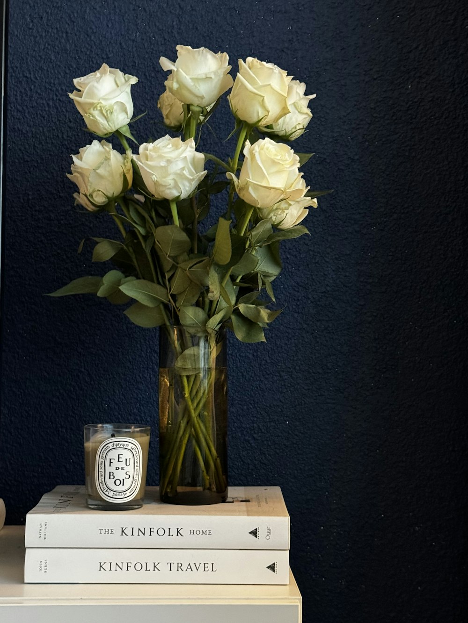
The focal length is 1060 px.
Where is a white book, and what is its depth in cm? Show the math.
Location: (162, 523)
Endpoints: (27, 523), (289, 521)
Size in pixels = √((289 - 27)² + (523 - 521)²) = 262 px
True size ≈ 28.4 cm
Depth = focal length · true size / size in pixels = 1060 · 28.4 / 262 = 114.9 cm
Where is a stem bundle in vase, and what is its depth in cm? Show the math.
Location: (179, 239)
Endpoints: (189, 497), (198, 48)
Size in pixels = √((198 - 189)² + (497 - 48)²) = 449 px
True size ≈ 51.0 cm
Depth = focal length · true size / size in pixels = 1060 · 51.0 / 449 = 120.4 cm
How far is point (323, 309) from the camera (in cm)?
143.1
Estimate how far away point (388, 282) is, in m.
1.427
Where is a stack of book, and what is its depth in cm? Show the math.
Location: (159, 541)
Endpoints: (26, 543), (288, 538)
Size in pixels = √((288 - 26)² + (543 - 538)²) = 262 px
True size ≈ 28.4 cm
Depth = focal length · true size / size in pixels = 1060 · 28.4 / 262 = 114.9 cm
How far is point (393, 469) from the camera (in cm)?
140.8
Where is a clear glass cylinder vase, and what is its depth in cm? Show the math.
Location: (193, 416)
Endpoints: (192, 327), (194, 503)
Size in pixels = √((194 - 192)² + (503 - 327)²) = 176 px
True size ≈ 20.0 cm
Depth = focal length · true size / size in pixels = 1060 · 20.0 / 176 = 120.5 cm
